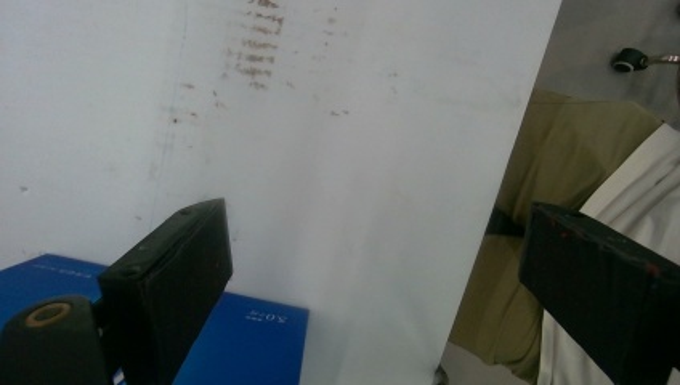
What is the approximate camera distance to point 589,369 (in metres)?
0.363

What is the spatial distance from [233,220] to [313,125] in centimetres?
11.0

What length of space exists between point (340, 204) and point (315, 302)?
0.312ft

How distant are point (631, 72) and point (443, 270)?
0.997 metres

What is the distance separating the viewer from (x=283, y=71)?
29.2 centimetres

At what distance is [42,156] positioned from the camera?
11.68 inches

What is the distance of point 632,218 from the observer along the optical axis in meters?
0.365

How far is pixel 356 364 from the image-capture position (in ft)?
1.094

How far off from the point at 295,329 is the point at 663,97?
3.849ft

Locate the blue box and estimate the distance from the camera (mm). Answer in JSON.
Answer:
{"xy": [259, 337], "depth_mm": 274}

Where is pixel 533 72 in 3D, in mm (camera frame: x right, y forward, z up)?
(163, 292, 101)

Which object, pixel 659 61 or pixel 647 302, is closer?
pixel 647 302

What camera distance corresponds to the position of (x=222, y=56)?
0.949 ft

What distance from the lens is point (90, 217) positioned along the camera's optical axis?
306 millimetres

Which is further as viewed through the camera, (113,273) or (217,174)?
(217,174)

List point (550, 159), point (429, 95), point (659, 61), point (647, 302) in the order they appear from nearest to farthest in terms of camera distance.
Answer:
point (647, 302), point (429, 95), point (550, 159), point (659, 61)

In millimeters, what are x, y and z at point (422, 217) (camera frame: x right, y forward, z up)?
(73, 309, -21)

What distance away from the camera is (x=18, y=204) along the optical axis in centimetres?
30.2
